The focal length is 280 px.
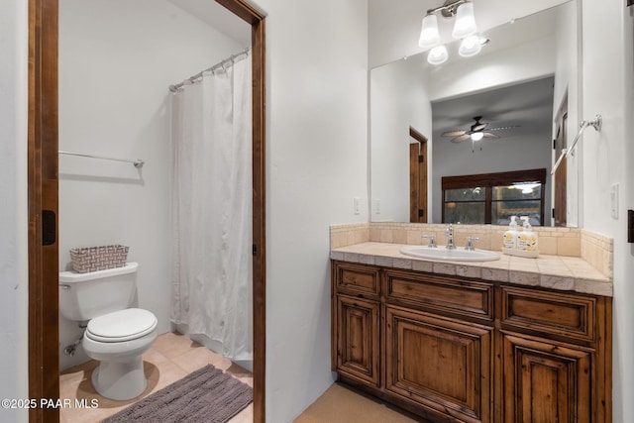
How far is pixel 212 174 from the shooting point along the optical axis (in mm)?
2049

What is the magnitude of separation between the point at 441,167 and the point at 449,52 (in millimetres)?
739

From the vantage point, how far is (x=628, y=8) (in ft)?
2.57

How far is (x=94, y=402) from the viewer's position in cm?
152

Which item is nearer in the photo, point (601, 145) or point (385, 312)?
point (601, 145)

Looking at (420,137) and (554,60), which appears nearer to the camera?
(554,60)

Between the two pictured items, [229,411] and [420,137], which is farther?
[420,137]

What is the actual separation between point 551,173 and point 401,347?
1.26m

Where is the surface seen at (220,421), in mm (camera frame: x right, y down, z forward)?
(-498, 1083, 1418)

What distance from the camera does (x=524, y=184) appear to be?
1.58 m

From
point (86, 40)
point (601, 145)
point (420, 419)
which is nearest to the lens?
point (601, 145)

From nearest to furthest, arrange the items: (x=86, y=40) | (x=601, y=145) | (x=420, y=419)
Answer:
(x=601, y=145)
(x=420, y=419)
(x=86, y=40)

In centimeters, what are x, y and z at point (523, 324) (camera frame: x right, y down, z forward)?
(83, 46, 111)

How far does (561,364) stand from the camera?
1.04 m

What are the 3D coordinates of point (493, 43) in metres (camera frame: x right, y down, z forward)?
(1.06, -1.01, 1.65)

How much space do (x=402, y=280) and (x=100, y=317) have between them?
182cm

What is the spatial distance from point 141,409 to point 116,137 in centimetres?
182

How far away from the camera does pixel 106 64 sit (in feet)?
6.62

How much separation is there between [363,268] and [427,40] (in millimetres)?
1524

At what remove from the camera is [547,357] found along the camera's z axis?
1062 millimetres

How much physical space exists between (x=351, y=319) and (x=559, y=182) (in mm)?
1374

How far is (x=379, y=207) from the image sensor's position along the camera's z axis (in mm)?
2082

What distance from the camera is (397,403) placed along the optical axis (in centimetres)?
154
